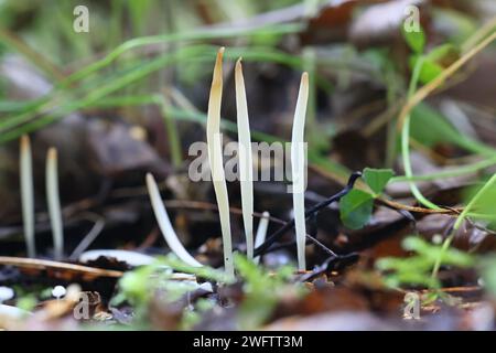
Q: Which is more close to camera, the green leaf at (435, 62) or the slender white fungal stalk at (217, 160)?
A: That would be the slender white fungal stalk.
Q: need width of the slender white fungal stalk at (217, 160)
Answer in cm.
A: 0.4 centimetres
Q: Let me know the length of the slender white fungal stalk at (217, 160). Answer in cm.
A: My estimate is 6.3 centimetres.
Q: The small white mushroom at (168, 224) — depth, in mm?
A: Close to 298 millimetres.
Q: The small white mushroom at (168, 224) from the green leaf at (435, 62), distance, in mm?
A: The distance is about 136 millimetres.
